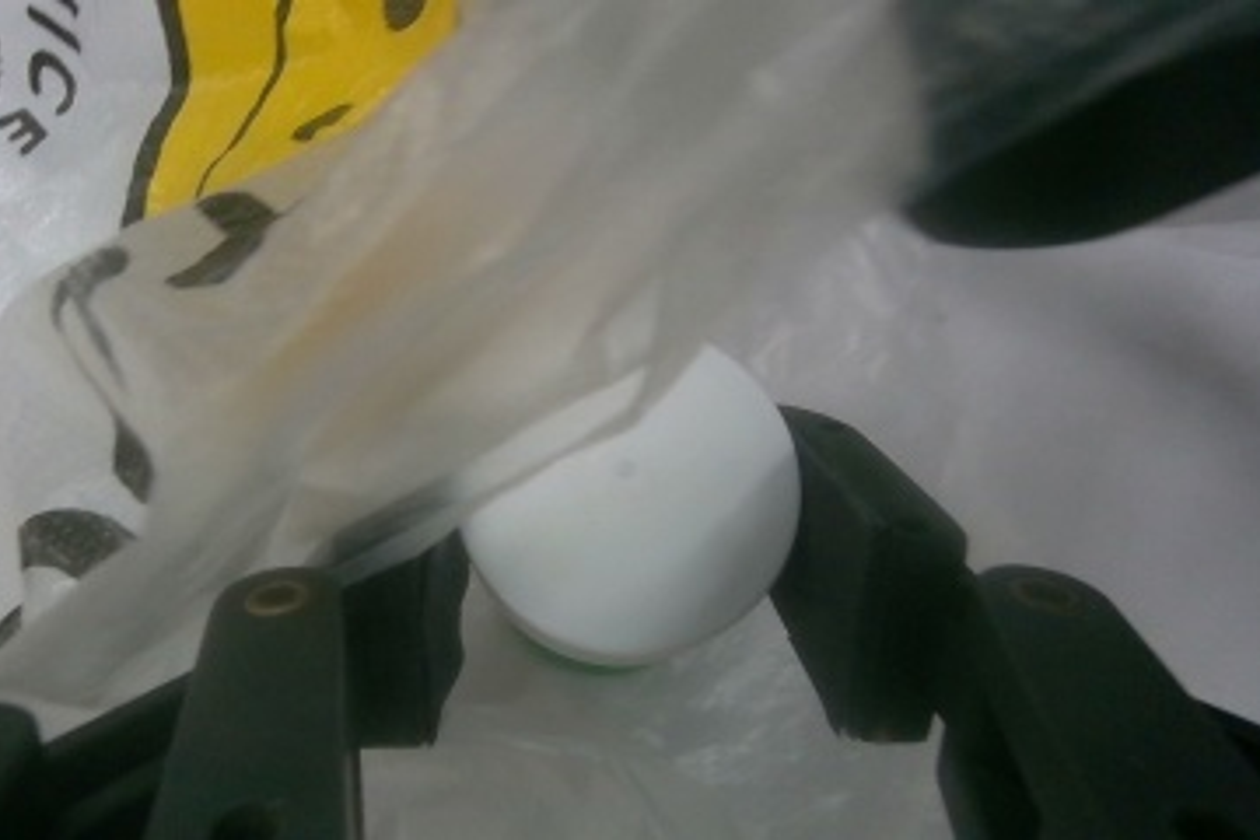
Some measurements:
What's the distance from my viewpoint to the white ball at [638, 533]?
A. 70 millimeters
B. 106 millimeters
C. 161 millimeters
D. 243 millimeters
A
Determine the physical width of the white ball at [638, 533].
21 millimeters
